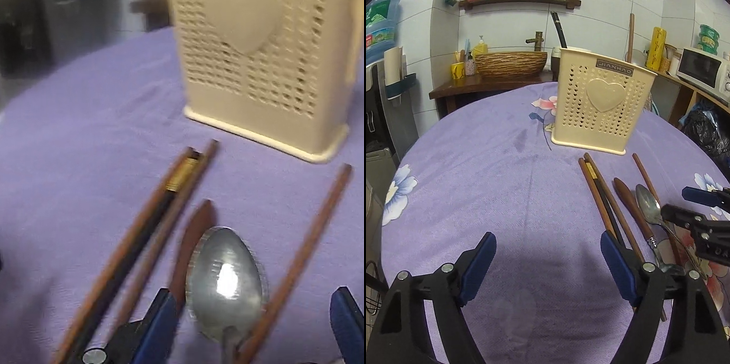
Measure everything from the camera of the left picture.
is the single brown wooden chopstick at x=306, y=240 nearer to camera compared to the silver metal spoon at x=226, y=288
No.
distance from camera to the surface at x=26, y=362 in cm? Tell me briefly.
It's roughly 14.2cm from the lens.
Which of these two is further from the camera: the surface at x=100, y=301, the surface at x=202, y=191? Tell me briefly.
Farther: the surface at x=202, y=191
